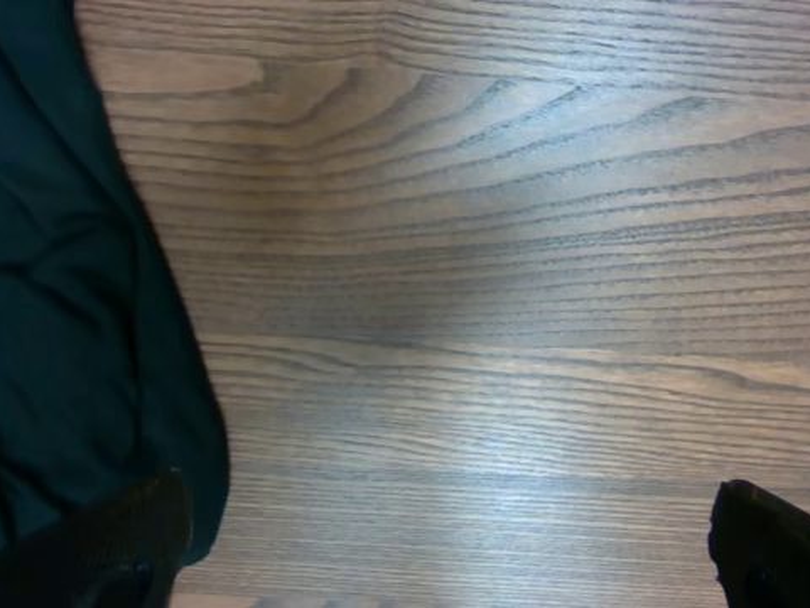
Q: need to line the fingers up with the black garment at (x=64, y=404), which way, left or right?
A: Left.
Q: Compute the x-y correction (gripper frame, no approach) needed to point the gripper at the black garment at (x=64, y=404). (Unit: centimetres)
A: Left 18 centimetres / down 8 centimetres.
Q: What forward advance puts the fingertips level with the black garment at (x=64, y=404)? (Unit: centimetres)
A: 14 centimetres.
